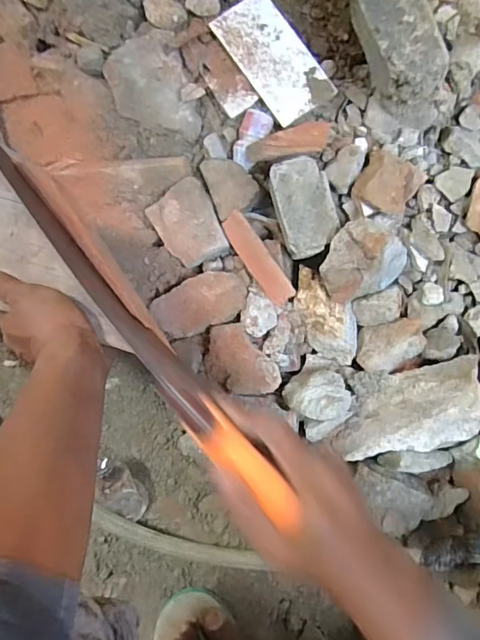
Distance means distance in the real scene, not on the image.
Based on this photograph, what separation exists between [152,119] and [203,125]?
6.9 cm

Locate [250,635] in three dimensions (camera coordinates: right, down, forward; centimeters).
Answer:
(1.3, 40.0, 61.6)

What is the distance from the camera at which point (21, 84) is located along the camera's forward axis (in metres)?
0.694

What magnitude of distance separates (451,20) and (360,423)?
0.528 m

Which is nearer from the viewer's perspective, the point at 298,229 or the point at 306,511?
the point at 306,511

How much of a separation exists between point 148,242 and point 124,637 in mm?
441

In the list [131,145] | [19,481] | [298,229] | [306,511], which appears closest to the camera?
[19,481]

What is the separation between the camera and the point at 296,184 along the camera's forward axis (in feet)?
1.891

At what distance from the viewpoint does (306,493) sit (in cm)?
33.8

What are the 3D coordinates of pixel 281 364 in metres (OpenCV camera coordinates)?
(0.054, 0.058, 0.626)

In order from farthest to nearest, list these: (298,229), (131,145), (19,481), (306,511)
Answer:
(131,145) → (298,229) → (306,511) → (19,481)

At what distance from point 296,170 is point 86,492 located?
0.422 m

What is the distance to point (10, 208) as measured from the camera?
465mm

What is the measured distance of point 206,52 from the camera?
64.7 centimetres

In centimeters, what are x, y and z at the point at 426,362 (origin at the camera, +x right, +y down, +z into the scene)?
(24.6, 5.6, 63.4)

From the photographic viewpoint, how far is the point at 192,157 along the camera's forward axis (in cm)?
65.0

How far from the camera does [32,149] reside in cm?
67.6

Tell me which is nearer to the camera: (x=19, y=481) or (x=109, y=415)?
(x=19, y=481)

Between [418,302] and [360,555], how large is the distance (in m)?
0.376

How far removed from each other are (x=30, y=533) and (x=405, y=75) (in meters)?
0.547

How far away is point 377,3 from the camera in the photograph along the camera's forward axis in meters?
0.518

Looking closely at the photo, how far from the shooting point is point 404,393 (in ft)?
1.945

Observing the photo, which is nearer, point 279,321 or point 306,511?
point 306,511
